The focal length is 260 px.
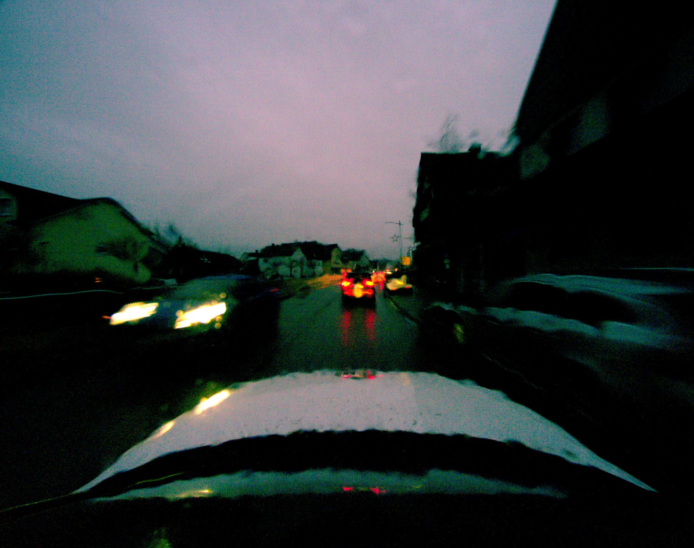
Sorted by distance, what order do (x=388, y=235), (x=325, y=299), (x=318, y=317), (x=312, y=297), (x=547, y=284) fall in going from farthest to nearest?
1. (x=388, y=235)
2. (x=312, y=297)
3. (x=325, y=299)
4. (x=318, y=317)
5. (x=547, y=284)

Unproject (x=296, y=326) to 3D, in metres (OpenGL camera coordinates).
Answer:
(-1.61, -1.55, -7.52)

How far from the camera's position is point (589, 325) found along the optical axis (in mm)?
2191

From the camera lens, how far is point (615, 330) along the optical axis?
6.60 ft

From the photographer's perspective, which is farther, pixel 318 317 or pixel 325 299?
pixel 325 299

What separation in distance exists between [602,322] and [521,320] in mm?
882

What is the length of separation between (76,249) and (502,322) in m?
31.7

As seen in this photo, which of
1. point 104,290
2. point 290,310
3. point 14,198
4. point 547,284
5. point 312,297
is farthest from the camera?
point 14,198

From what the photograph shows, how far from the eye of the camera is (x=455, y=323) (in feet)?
16.9

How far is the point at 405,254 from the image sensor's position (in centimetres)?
4942

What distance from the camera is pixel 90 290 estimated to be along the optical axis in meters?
6.57

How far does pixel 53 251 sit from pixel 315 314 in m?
24.9

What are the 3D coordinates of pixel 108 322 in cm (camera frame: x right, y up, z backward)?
(-550, -112, -588)

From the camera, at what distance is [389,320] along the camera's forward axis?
27.5 feet

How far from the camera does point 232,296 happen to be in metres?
5.67

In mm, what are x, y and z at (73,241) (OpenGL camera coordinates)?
(-23458, 2557, -21882)

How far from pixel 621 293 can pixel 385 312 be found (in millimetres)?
8014

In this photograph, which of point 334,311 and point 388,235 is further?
point 388,235

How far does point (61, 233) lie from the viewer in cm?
2104

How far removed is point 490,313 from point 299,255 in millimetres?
71957

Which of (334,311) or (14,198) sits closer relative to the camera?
(334,311)

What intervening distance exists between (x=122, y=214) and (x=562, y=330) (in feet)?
115

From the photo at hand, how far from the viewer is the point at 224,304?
5267 millimetres
